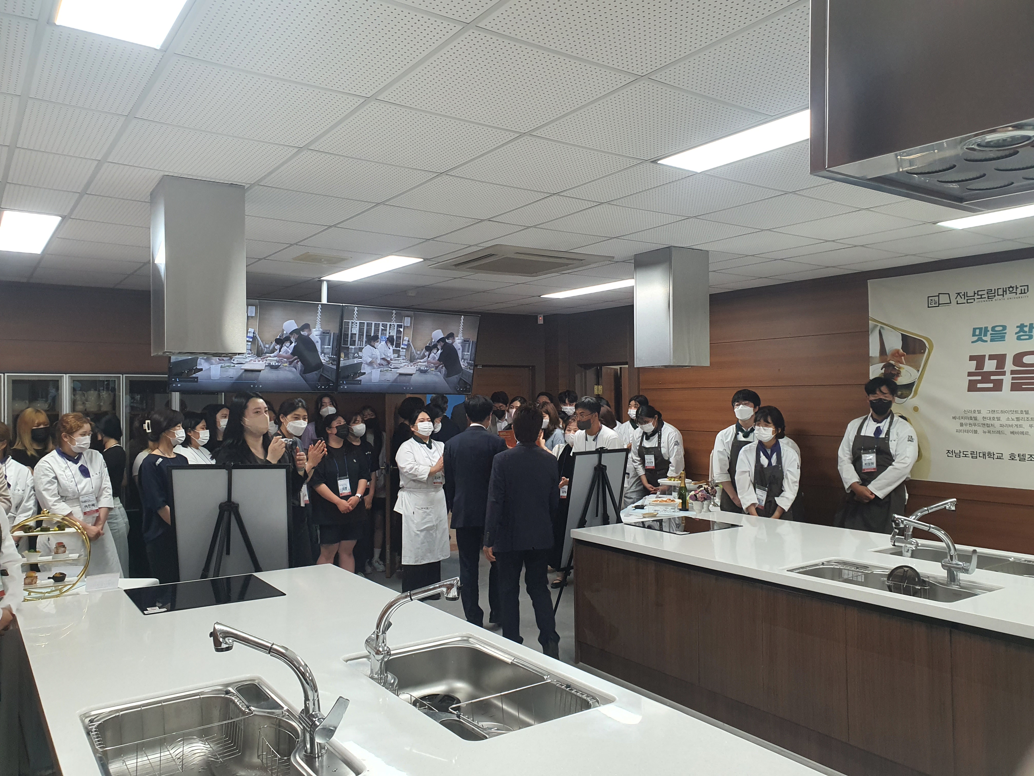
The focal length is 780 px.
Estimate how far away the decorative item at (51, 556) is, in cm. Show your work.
Edges: (51, 513), (51, 598)
Physical span: about 38.1 cm
Span in pixels = 598 - 513 = 85 px
Distance = focal length * physical span / span in pixels = 780 * 38.1 / 85 = 349.6 cm
